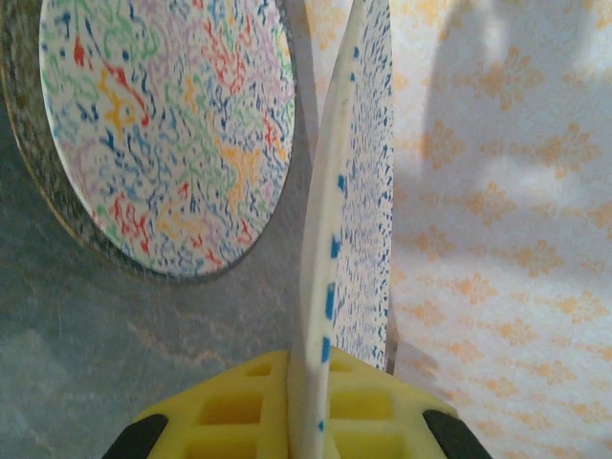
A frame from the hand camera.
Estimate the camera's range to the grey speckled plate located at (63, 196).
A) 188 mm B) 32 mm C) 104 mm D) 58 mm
A
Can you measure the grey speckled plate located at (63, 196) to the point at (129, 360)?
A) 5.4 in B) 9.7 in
A
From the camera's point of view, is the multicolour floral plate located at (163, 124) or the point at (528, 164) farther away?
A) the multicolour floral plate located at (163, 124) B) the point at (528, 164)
B
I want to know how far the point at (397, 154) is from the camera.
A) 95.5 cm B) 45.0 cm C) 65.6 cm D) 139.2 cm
B
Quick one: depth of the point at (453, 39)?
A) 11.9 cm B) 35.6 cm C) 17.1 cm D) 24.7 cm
B
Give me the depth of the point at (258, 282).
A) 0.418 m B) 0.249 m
A
